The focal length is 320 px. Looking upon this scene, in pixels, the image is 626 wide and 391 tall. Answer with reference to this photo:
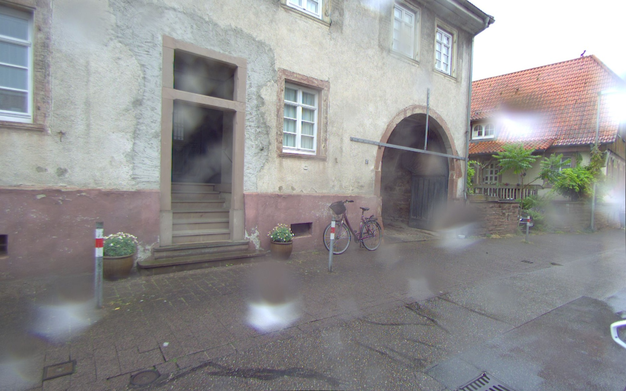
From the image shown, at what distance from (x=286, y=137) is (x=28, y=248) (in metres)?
4.68

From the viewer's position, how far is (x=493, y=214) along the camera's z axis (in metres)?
12.0

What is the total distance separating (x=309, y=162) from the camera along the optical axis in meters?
7.15

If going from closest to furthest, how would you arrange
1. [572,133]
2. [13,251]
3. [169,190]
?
[13,251], [169,190], [572,133]

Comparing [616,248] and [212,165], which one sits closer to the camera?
[212,165]

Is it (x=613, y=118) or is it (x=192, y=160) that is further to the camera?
(x=613, y=118)

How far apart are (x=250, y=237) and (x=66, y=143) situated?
3.23 meters

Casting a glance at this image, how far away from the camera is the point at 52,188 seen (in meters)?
4.40

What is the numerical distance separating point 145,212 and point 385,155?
32.9 feet

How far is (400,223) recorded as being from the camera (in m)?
12.4

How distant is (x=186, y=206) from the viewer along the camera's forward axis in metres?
6.58

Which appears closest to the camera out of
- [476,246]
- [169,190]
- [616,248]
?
[169,190]

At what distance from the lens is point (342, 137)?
7.70 metres

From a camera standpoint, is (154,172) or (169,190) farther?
(169,190)

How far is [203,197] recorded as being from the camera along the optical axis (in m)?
7.01

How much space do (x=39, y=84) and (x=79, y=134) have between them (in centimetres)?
74

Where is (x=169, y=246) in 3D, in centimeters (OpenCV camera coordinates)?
(-243, 78, 535)

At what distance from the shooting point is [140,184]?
5.15 metres

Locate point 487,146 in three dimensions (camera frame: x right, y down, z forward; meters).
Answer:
(10.17, -2.94, 18.99)

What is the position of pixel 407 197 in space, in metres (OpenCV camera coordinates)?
(3.57, -0.01, 12.42)

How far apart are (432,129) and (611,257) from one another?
233 inches

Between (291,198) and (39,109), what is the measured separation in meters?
4.21

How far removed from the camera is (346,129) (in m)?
7.79
